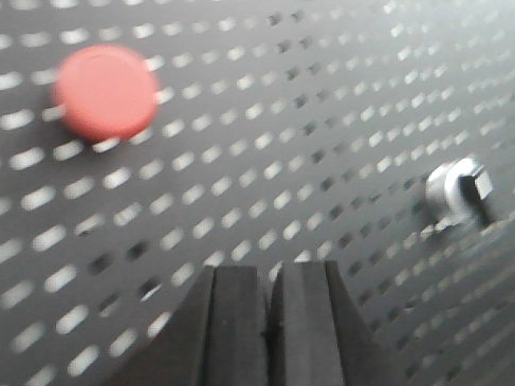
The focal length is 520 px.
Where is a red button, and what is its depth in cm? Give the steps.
Pixel: (106, 93)
Opposite edges: (59, 117), (152, 70)
Apparent span = sqrt((152 - 59)^2 + (117 - 70)^2) = 104 px
Actual span: about 4.0 cm
Depth = focal length * actual span / apparent span = 520 * 4.0 / 104 = 20.0 cm
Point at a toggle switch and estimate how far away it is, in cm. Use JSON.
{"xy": [461, 194], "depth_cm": 31.1}
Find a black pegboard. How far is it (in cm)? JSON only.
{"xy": [291, 95], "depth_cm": 27.8}
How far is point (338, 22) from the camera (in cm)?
30.9
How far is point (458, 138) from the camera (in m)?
0.354
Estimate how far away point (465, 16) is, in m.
0.389
